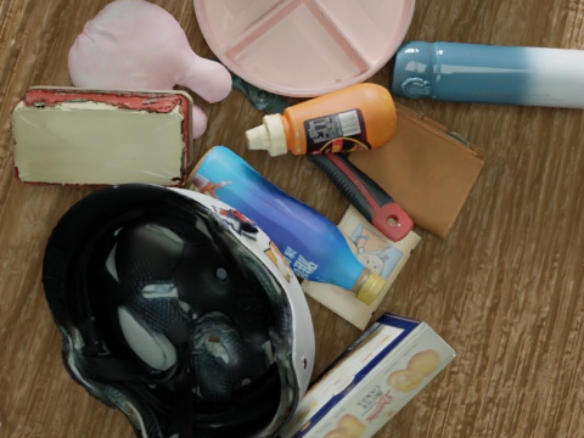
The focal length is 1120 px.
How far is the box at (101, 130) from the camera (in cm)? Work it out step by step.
Edges: (11, 132), (190, 140)
Physical size ~ 17.4 cm
Size in pixels = sqrt((190 - 11)**2 + (140 - 132)**2) = 179 px
Distance = focal length * physical size / size in pixels = 1120 * 17.4 / 179 = 108.9 cm
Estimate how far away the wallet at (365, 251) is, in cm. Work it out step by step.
Edges: (414, 231), (356, 327)
Physical size ~ 11.6 cm
Size in pixels = sqrt((414 - 356)**2 + (327 - 231)**2) = 112 px
Distance = focal length * physical size / size in pixels = 1120 * 11.6 / 112 = 116.0 cm
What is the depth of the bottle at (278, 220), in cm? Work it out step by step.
Edges: (205, 153), (373, 300)
Physical size ~ 22.2 cm
Size in pixels = sqrt((373 - 205)**2 + (300 - 153)**2) = 223 px
Distance = focal length * physical size / size in pixels = 1120 * 22.2 / 223 = 111.5 cm
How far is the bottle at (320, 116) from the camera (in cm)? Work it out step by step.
Edges: (245, 135), (397, 119)
Physical size ~ 15.2 cm
Size in pixels = sqrt((397 - 245)**2 + (135 - 119)**2) = 153 px
Distance = focal length * physical size / size in pixels = 1120 * 15.2 / 153 = 111.3 cm
